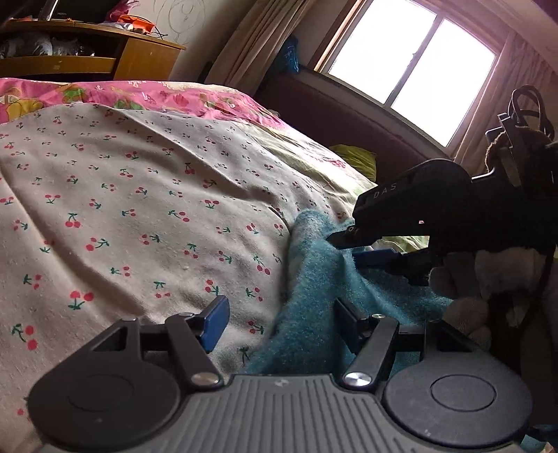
### Is pixel column 266, row 284 farther from the camera than pixel column 335, row 171, or is it the other way around?
pixel column 335, row 171

### Is pixel column 459, row 171 farther from the camera than pixel column 383, row 89, or is it the other way around?
pixel column 383, row 89

### Is pixel column 209, row 108 farther from the camera than pixel column 368, row 171, or is it the other way around?
pixel column 368, row 171

### Checking: how far is pixel column 456, row 93 from my camera right now?
62.3 inches

### I want to know how far pixel column 368, row 171 is from pixel column 459, row 171.
64.4 inches

